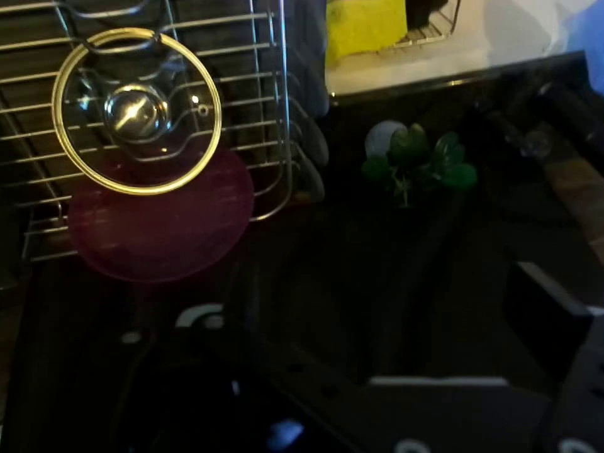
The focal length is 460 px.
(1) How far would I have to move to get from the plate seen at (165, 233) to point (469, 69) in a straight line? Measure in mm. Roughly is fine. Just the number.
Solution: 424
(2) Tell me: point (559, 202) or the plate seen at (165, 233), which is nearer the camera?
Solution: plate seen at (165, 233)
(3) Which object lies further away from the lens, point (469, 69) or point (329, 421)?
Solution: point (469, 69)
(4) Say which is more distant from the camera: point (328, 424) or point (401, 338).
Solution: point (401, 338)
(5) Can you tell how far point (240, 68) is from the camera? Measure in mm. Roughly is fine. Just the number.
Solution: 464
